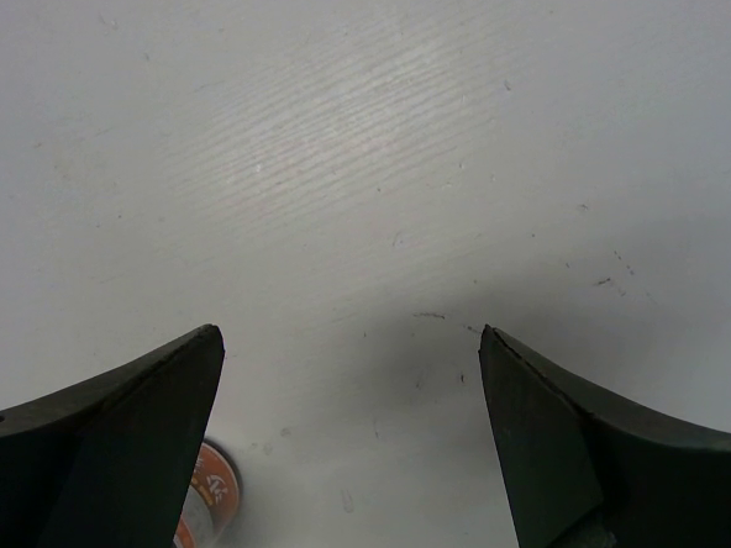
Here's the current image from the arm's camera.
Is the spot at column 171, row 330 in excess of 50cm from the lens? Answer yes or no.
no

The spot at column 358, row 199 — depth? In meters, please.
0.238m

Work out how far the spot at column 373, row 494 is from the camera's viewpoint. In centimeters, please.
26.0cm

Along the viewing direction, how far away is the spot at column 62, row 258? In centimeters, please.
26.5cm

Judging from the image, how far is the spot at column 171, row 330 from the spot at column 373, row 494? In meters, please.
0.142m

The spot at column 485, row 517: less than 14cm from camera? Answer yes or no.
no

